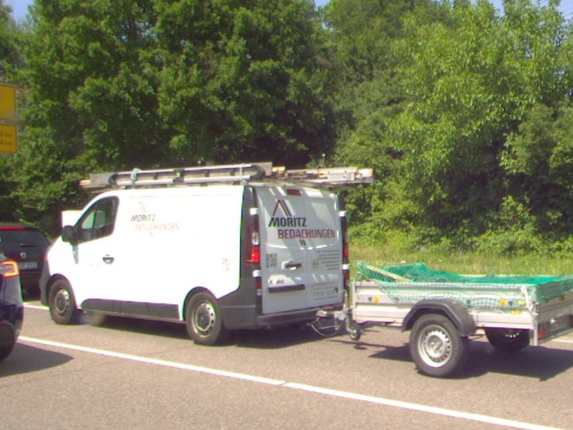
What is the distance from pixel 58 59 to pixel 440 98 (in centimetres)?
1628

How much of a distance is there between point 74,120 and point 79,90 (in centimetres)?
124

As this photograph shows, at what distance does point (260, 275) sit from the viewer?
817 cm

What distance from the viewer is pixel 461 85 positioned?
18.3m

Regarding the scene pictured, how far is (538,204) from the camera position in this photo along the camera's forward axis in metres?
18.8

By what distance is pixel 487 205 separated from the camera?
65.1ft

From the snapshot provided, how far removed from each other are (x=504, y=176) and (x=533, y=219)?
227cm

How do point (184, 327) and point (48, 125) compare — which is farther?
point (48, 125)

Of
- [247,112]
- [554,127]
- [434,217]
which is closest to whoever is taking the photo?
[554,127]

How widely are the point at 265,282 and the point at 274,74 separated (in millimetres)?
21323

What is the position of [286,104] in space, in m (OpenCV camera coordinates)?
(0.09, -3.86, 25.37)

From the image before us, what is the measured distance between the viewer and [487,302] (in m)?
6.23

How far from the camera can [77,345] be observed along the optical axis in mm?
8861

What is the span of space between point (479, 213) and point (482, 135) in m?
2.52

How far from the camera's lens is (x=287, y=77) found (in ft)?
89.2

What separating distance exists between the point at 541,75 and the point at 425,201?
6.86 metres

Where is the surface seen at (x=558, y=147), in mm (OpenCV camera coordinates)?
(7272, -1777, 17283)

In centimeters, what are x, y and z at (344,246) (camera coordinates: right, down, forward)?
(81, 42, 930)

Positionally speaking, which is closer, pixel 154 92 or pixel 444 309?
pixel 444 309

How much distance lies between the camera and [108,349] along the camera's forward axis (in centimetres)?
859

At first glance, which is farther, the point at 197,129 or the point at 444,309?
the point at 197,129

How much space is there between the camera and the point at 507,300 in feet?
19.9

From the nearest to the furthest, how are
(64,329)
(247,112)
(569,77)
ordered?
(64,329) → (569,77) → (247,112)
